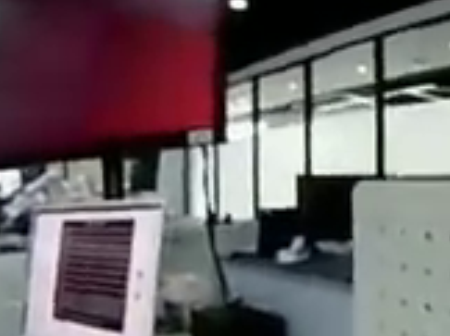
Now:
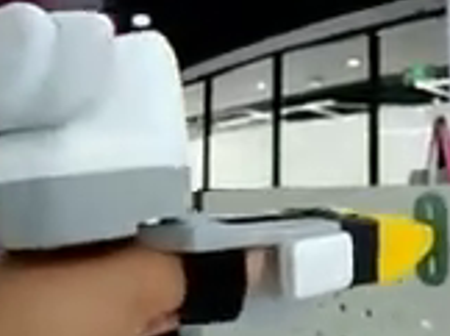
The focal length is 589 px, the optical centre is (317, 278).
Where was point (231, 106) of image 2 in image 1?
[332, 90]
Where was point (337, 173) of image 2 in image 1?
[444, 160]
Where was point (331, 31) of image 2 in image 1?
[434, 13]
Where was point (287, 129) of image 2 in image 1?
[390, 113]
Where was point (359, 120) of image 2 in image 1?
out of view
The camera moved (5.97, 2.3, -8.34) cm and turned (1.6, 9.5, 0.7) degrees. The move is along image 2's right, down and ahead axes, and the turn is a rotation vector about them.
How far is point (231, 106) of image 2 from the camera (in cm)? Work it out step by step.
Same point in image 1: (332, 90)
Lens distortion: too large to triangulate
Depth by eye ~ 516.1 cm
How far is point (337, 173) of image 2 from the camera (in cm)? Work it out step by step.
Same point in image 1: (444, 160)
Lens distortion: small
Without the rotation = (444, 160) rotated by (-1.6, -9.5, -0.7) degrees = (343, 178)
Shift in x = 343 - 337 = 6 px, too small to triangulate
Depth by eye ~ 441.4 cm
